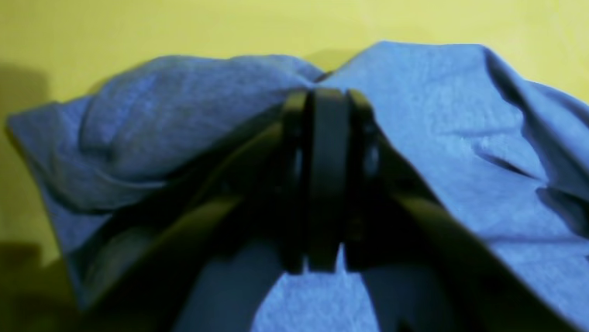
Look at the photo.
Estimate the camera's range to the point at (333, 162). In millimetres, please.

Its depth is about 99 mm.

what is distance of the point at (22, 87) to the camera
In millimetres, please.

Approximately 193 mm.

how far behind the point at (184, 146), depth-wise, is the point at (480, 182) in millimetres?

By about 64 mm.

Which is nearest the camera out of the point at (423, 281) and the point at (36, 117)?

The point at (423, 281) is closer to the camera.

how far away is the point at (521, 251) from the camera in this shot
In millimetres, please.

The camera is 235 mm from the point at (521, 251).

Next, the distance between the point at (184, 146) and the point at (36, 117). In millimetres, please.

roughly 71 mm

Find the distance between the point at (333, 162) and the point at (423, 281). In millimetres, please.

roughly 37 mm

